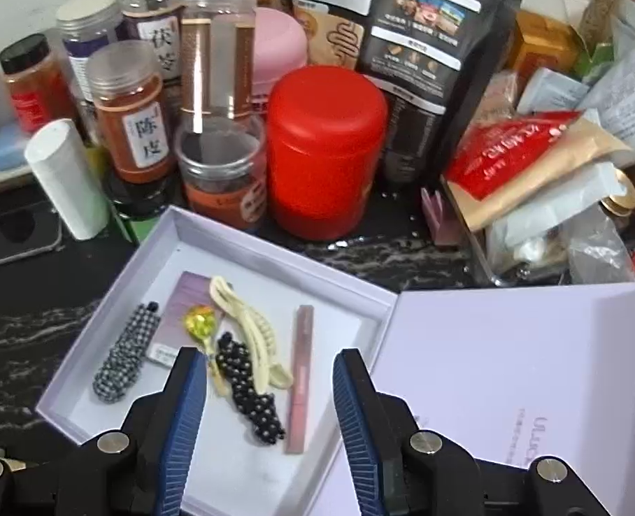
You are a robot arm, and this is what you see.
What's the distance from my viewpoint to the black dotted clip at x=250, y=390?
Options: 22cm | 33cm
33cm
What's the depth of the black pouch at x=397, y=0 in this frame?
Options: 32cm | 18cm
32cm
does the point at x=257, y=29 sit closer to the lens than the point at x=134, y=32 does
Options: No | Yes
No
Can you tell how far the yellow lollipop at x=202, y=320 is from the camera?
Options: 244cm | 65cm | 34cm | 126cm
34cm
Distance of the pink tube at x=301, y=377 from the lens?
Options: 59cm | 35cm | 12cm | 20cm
35cm
